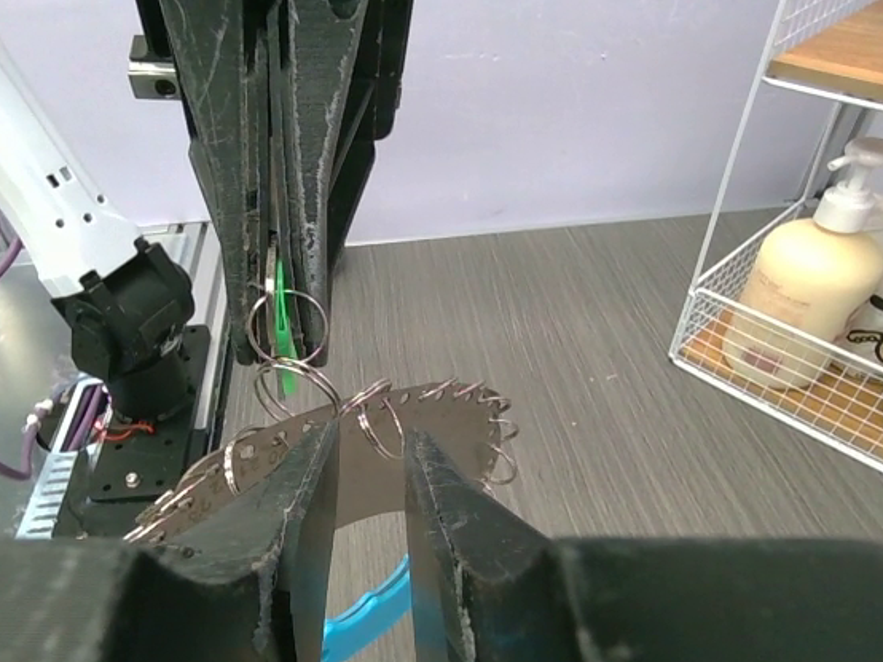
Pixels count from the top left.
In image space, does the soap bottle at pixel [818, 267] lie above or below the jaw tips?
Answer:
above
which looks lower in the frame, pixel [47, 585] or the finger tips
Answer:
pixel [47, 585]
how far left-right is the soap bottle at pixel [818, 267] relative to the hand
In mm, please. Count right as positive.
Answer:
305
